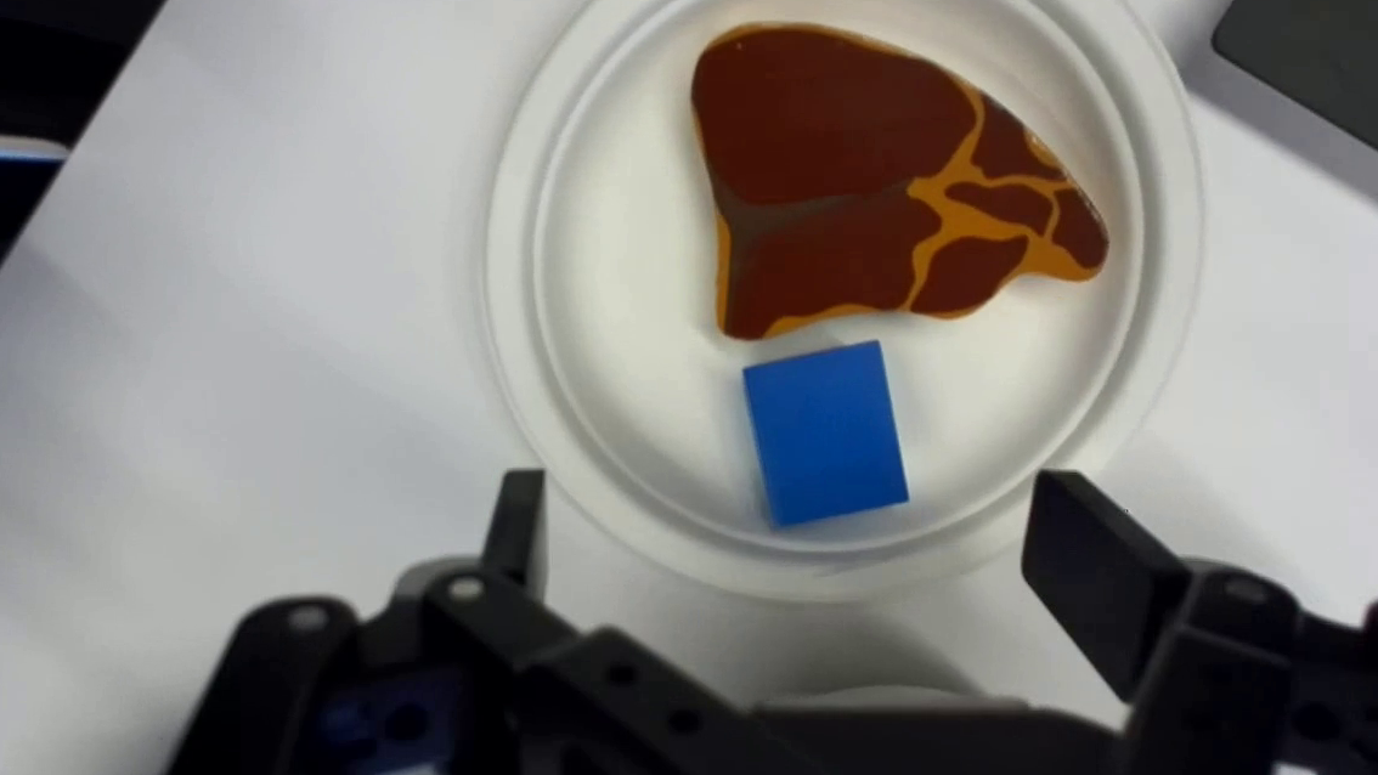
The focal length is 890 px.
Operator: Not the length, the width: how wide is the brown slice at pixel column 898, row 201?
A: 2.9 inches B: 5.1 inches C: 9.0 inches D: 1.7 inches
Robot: A
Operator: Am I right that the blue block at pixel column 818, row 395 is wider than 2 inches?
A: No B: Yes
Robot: A
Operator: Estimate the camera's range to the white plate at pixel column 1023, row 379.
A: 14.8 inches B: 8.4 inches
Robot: B
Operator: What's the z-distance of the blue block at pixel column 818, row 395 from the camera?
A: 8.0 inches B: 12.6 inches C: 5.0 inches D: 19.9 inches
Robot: A
